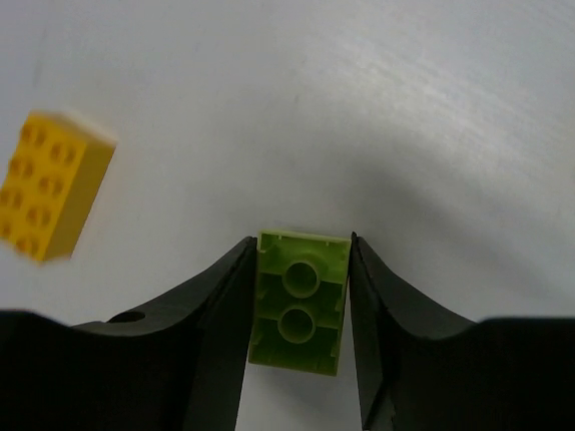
Robot, how far are your fingertips from the small green brick near (302, 272) (mm)? A rough figure will do. Just the number.
12

